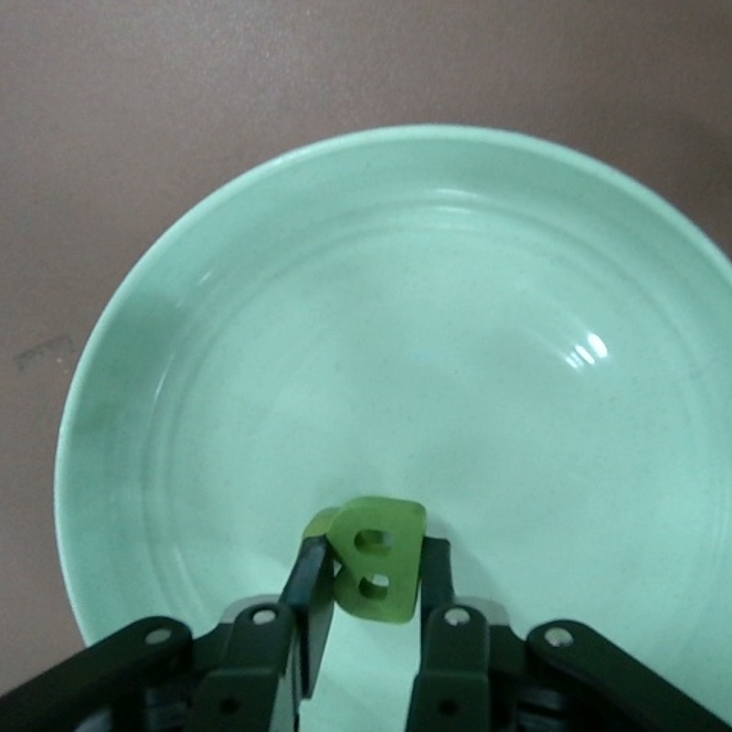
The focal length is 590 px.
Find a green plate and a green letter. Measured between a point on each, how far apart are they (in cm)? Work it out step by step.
Green plate: at (224, 305), depth ≈ 16.8 cm
Green letter: at (374, 558), depth ≈ 16.0 cm
Difference across the image ≈ 8.2 cm
Depth difference = 16.8 - 16.0 = 0.8 cm
Distance = sqrt(difference across the image^2 + depth difference^2) = sqrt(8.2^2 + 0.8^2) = 8.2 cm
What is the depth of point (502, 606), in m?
0.175
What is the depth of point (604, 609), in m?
0.175
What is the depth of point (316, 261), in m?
0.168
